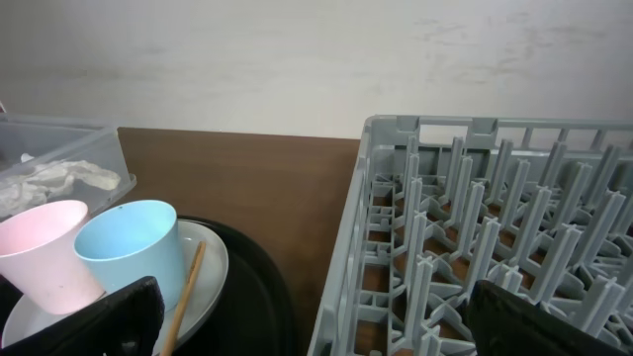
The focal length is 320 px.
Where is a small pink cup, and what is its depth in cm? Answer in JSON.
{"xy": [43, 267], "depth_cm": 24.7}
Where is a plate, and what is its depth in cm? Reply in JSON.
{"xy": [30, 319], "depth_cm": 27.7}
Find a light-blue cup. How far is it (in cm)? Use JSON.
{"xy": [136, 238], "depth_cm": 28.5}
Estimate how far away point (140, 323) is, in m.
0.08
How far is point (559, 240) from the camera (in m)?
0.25
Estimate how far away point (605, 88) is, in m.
0.48
